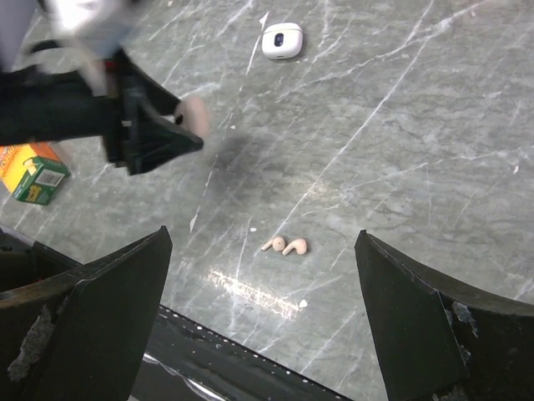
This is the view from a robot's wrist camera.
[request] What gripper opening do I need for the charging case? A rough figure will do. Answer in a sentence.
[reply] My estimate is 0.05 m.
[request] What's the depth to the charging case? A rough figure will do. Tell me briefly.
[reply] Looks like 0.42 m.
